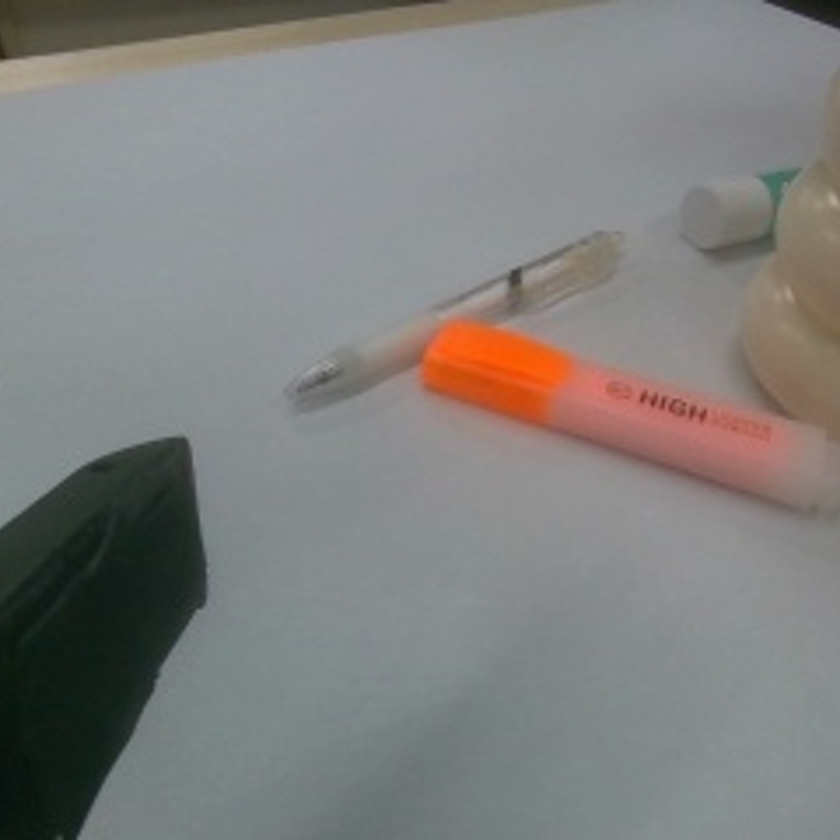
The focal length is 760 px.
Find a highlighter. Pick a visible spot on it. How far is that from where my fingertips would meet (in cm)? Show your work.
Where the fingertips would meet: at (530, 470), depth ≈ 11.4 cm
Highlighter: at (768, 456), depth ≈ 20.3 cm
Ahead = object depth − fingertip depth = 20.3 − 11.4 = 8.9 cm
Right of the fingertips ≈ 7.2 cm
Down from the fingertips ≈ 0.2 cm
Distance = √(ahead² + right² + down²) = √(8.9² + 7.2² + 0.2²) = 11.4 cm
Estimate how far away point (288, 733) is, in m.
0.155
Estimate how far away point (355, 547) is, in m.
0.188
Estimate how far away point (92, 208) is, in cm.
28.5
